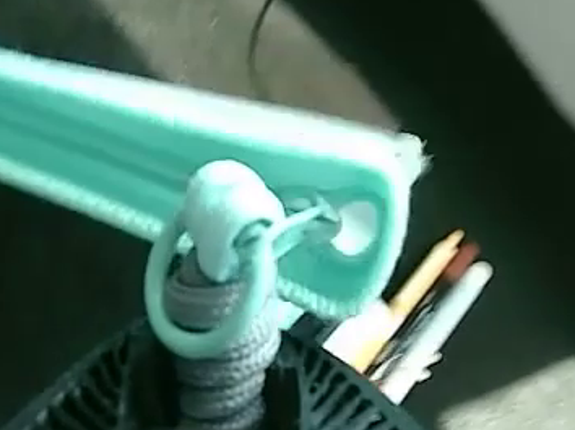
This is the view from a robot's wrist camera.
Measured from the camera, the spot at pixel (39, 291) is 31.6 centimeters away.
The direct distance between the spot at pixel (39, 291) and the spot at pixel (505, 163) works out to 29.9 centimeters.
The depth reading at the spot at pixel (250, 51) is 40.2 centimeters.
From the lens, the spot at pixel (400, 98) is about 44.6 centimeters away.
